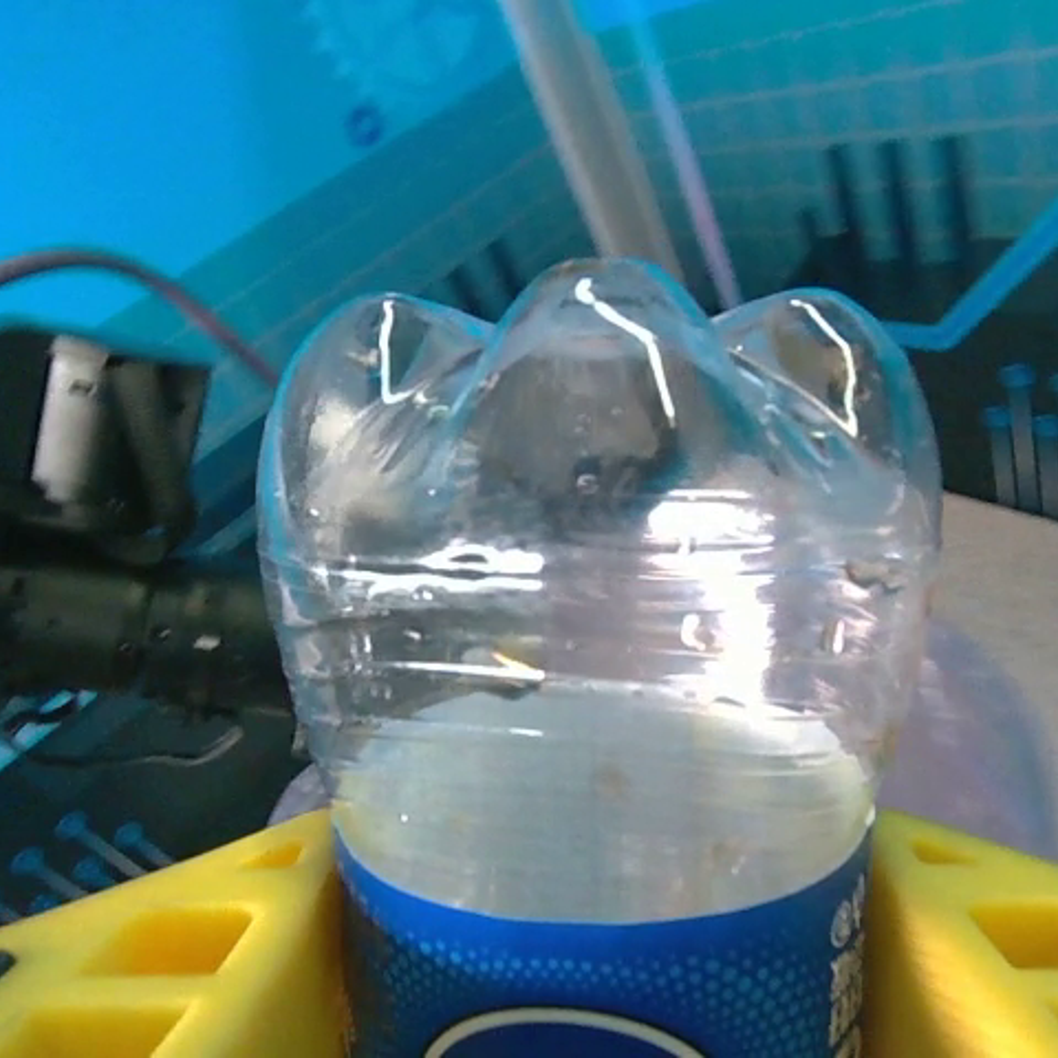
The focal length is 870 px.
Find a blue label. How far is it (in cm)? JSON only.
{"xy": [754, 981], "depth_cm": 6.4}
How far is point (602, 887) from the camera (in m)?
0.063
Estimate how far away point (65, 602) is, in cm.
28.8
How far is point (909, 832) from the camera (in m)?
0.083
